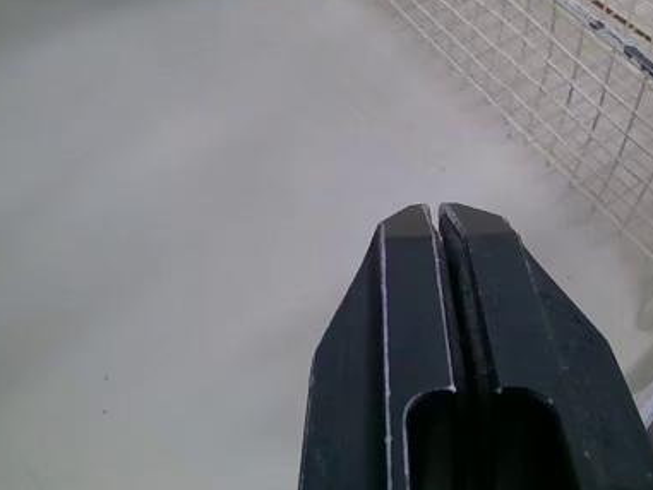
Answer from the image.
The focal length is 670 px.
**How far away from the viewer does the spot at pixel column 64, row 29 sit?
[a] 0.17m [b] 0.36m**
[b]

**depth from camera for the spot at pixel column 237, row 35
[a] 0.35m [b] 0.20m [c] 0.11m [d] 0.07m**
[a]

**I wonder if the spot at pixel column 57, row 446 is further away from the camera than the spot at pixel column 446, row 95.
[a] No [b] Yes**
[a]

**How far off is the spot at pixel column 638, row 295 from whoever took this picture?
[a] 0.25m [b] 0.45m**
[a]

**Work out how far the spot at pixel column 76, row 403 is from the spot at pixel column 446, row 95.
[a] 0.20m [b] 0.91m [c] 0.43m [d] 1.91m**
[a]

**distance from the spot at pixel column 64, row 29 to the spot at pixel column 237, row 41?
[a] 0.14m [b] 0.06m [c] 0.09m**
[c]

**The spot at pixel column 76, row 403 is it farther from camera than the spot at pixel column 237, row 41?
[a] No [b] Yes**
[a]

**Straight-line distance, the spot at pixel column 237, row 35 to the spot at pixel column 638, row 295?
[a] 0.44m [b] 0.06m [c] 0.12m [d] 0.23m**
[d]

